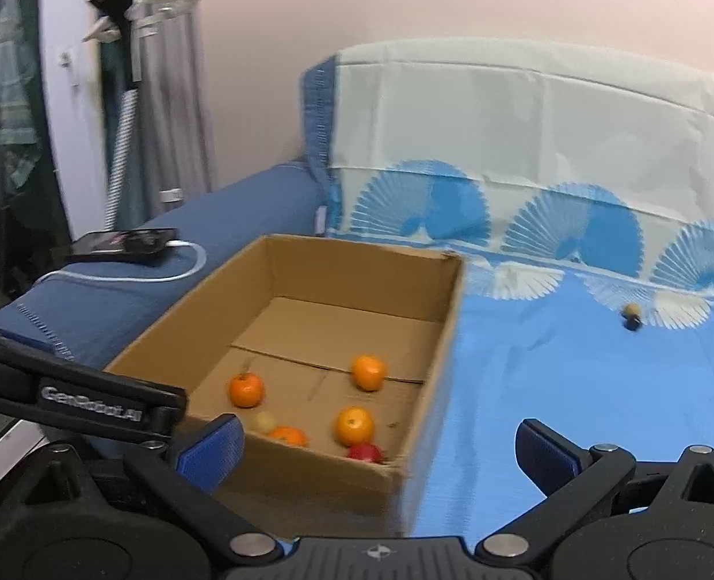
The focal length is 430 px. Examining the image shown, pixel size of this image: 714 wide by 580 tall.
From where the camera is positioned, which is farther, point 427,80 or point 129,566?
point 427,80

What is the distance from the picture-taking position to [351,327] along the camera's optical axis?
0.575 m

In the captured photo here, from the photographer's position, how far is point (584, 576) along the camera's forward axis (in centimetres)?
4.3

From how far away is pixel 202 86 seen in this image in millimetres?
1078

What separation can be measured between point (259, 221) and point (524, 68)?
21.18 inches

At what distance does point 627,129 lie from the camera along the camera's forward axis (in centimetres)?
62.0

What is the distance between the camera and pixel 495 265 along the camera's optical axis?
29.97 inches

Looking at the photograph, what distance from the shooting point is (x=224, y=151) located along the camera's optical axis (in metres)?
1.172

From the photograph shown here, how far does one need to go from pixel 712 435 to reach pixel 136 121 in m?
1.201

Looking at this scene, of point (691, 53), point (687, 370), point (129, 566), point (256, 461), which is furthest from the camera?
point (691, 53)

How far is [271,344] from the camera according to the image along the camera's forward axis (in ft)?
1.786

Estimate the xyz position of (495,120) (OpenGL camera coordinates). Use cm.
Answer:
(24.4, 31.0, -70.9)

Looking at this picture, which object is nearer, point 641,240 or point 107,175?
point 641,240

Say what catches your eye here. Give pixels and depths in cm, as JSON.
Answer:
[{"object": "bed", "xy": [644, 394], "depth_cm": 44.8}]

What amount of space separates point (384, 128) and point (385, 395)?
538 mm

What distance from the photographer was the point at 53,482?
0.233 feet

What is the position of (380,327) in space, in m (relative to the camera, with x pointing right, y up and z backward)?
(0.031, -0.050, -0.569)

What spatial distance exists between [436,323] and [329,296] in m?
0.156
